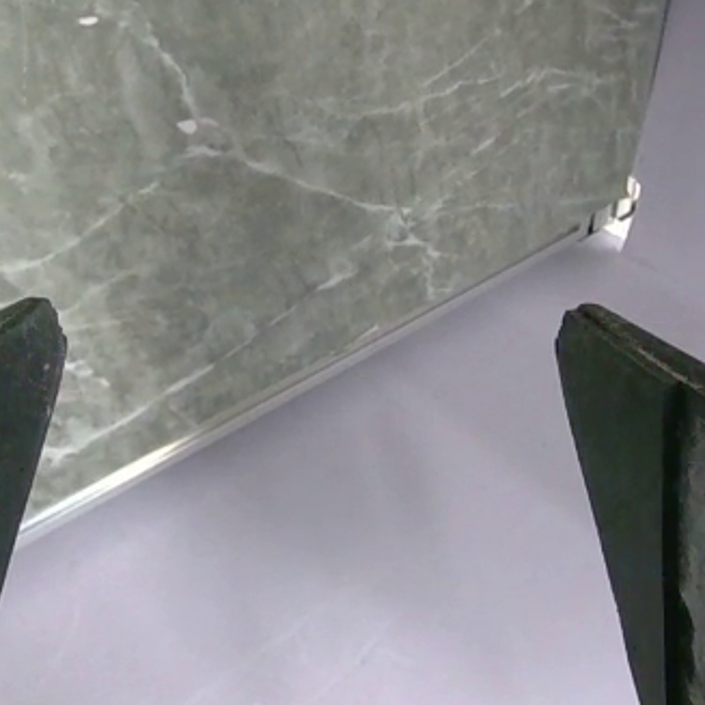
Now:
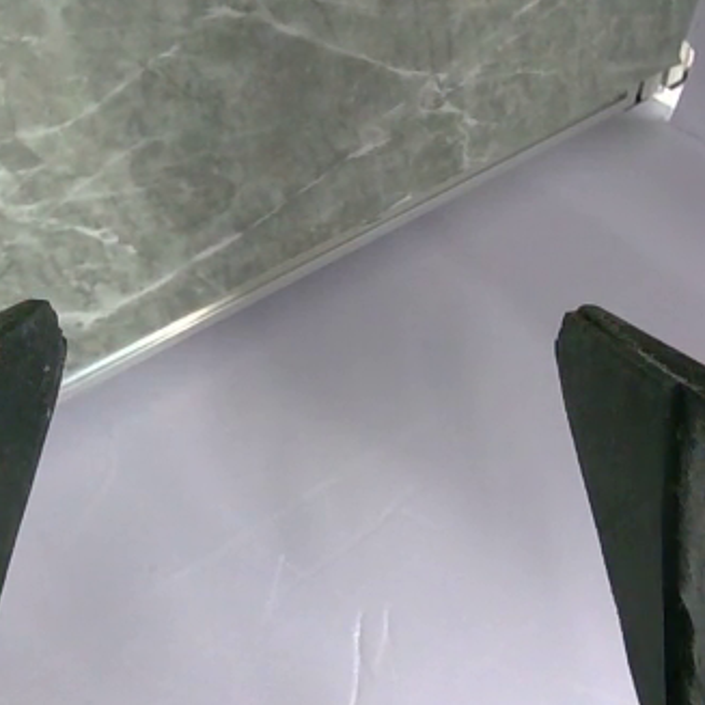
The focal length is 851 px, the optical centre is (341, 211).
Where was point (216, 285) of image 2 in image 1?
[187, 418]
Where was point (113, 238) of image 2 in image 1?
[87, 370]
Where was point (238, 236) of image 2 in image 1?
[210, 367]
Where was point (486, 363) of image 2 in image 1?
[457, 493]
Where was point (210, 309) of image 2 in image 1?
[180, 443]
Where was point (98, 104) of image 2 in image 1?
[78, 238]
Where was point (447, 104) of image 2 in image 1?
[411, 237]
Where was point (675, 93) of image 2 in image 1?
[625, 225]
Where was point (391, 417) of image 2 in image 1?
[364, 551]
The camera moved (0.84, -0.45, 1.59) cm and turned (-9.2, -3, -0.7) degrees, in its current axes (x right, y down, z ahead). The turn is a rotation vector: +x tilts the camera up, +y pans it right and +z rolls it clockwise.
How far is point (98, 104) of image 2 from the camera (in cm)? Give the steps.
In image 1: (78, 238)
Lens distortion: small
Corrected for the turn = (78, 238) rotated by (9.2, 3, 0.7) degrees = (125, 98)
Parallax in x = 125 - 98 = 27 px
Pixels from centre = 125 - 341 = -216 px
Depth = (focal length * move right - pixels from centre * move ahead) / parallax = (851 * 0.84 - (-216) * 1.59) / 27 = (714.84 - (-343.44)) / 27 = 1058.28 / 27 = 39.2 cm
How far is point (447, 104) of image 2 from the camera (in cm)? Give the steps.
In image 1: (411, 237)
Lens distortion: small
Corrected for the turn = (411, 237) rotated by (9.2, 3, 0.7) degrees = (457, 101)
Parallax in x = 457 - 447 = 10 px
Pixels from centre = 457 - 341 = 116 px
Depth = (focal length * move right - pixels from centre * move ahead) / parallax = (851 * 0.84 - 116 * 1.59) / 10 = (714.84 - 184.44) / 10 = 530.4 / 10 = 53.0 cm
